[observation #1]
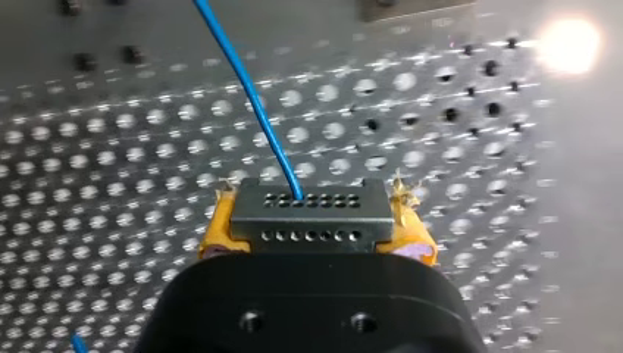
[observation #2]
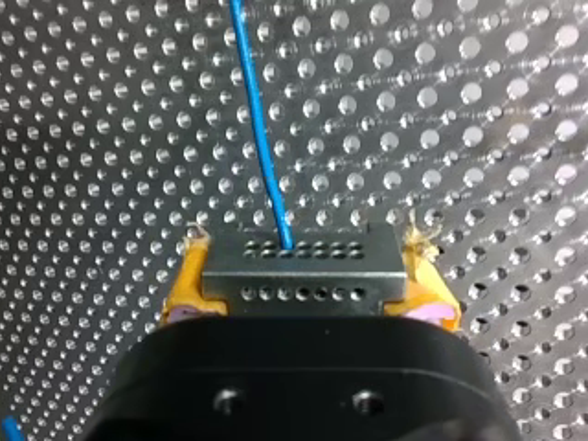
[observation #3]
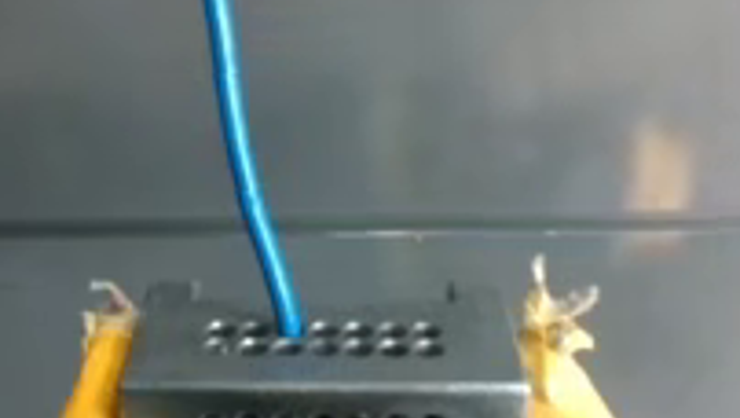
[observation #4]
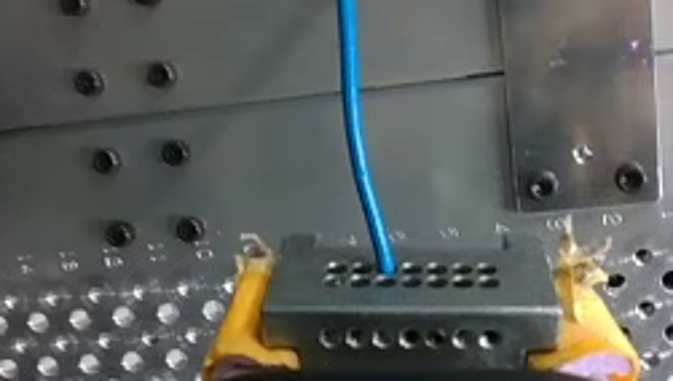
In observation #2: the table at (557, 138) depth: 25 centimetres
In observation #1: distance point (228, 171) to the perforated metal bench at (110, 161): 8 centimetres
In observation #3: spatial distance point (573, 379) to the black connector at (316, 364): 3 centimetres
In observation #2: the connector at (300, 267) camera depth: 12 centimetres
